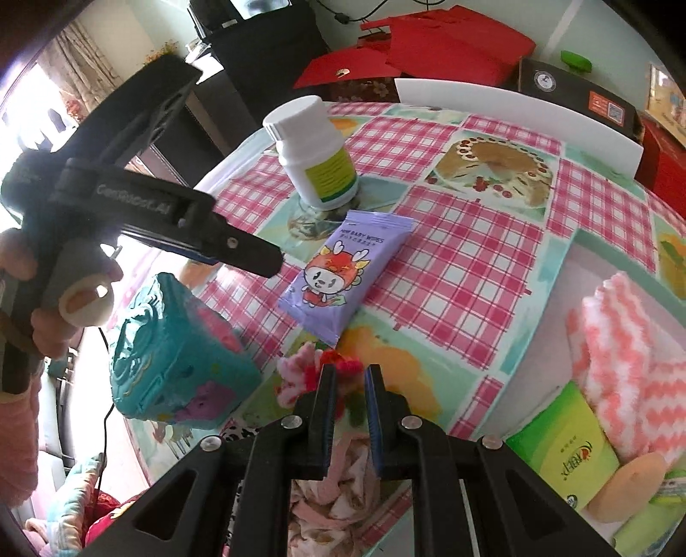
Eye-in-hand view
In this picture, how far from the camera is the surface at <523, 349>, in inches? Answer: ~5.0 inches
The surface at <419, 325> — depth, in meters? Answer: ~0.157 meters
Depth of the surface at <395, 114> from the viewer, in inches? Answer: ~11.5 inches
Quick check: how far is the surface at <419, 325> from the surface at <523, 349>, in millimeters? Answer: ~67 millimeters
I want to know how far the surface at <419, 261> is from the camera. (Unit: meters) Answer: ~0.179 meters
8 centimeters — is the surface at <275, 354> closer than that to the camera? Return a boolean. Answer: false
